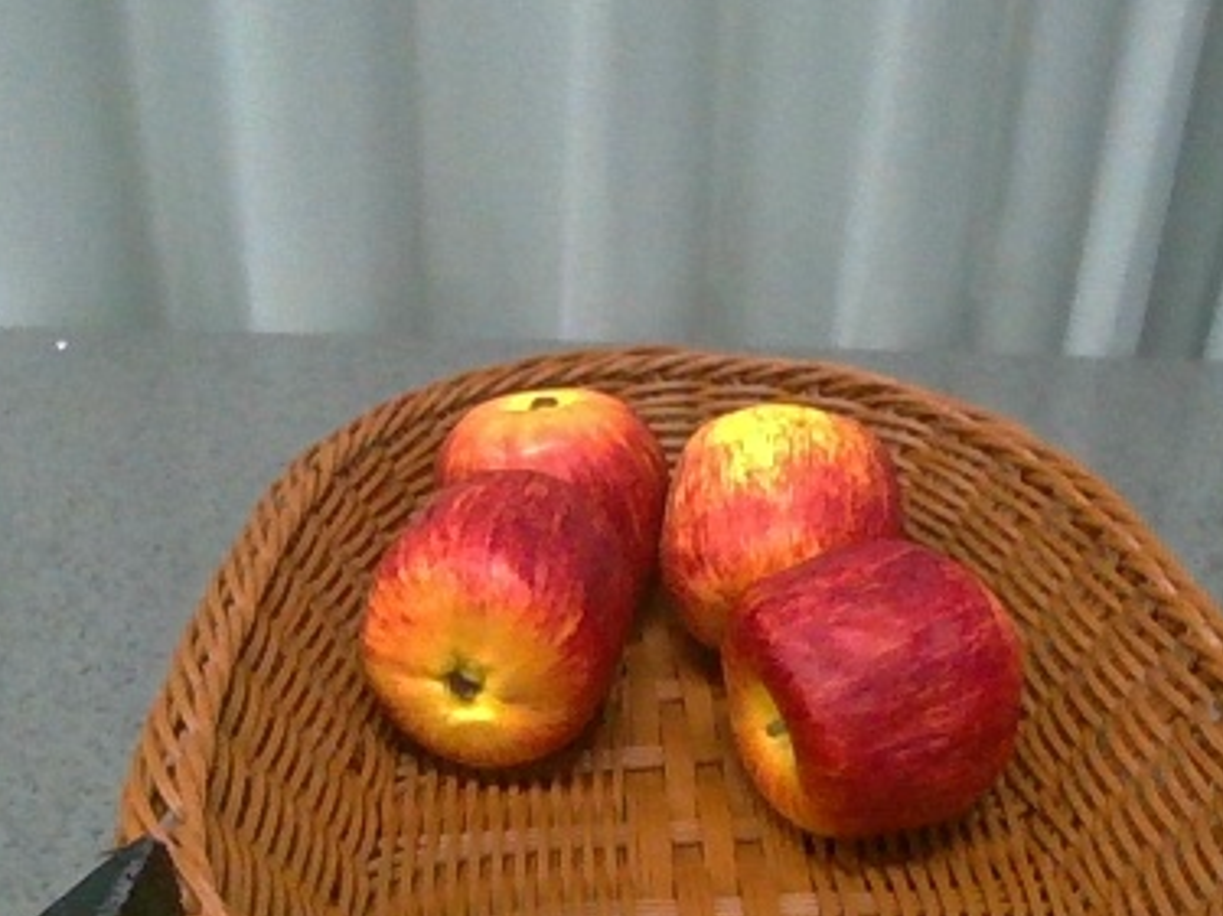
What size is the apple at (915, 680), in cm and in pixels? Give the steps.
Real size ≈ 6.9 cm
Edge pixels: (728, 712), (1021, 663)
Size in the image = √((1021 - 728)² + (712 - 663)²) = 297 px
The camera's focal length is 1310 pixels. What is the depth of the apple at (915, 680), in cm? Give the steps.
Distance from the camera = focal length · real size / size in the image = 1310 · 6.9 / 297 = 30.4 cm
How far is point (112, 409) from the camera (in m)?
0.578
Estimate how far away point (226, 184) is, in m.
0.650
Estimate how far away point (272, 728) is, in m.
0.296
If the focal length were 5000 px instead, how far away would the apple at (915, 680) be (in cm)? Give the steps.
Distance from the camera = focal length · real size / size in the image = 5000 · 6.9 / 297 = 116.2 cm
